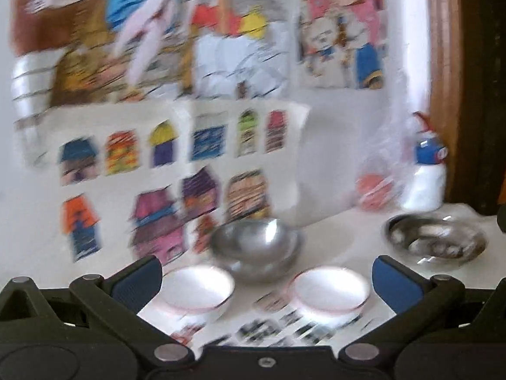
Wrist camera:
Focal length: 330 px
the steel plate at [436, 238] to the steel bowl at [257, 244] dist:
292 mm
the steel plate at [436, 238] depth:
477 mm
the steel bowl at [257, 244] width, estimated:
116 mm
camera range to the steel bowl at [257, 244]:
438 mm
